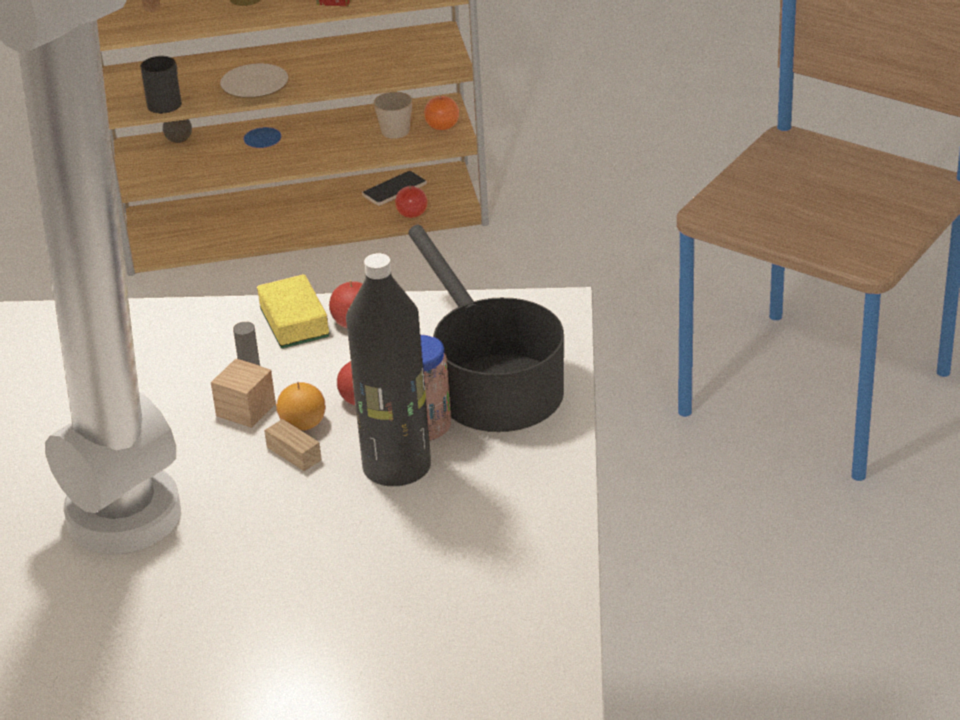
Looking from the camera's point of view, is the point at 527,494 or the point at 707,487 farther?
the point at 707,487

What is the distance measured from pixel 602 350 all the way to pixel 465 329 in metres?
1.562

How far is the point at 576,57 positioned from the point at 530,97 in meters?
0.232

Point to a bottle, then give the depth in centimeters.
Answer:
[388,378], 247.0 centimeters

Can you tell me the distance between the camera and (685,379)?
4.027 meters

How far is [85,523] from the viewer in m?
2.491

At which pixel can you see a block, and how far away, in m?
[243, 392], 2.649 m

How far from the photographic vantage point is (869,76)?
3882 millimetres

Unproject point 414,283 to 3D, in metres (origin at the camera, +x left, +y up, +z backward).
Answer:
(0.143, 0.168, -4.504)

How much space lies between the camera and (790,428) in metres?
4.036

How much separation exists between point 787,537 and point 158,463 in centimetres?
162.8

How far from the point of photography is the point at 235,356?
280.9 centimetres

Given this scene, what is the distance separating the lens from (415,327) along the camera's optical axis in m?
2.456

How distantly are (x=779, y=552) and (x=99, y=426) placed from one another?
169.6cm

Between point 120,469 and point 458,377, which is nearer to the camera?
point 120,469

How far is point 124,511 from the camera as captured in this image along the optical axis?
2.490 m

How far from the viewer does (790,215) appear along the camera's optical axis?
3.808 metres

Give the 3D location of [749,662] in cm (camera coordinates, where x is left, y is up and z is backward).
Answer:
(-46.3, -52.0, -353.3)
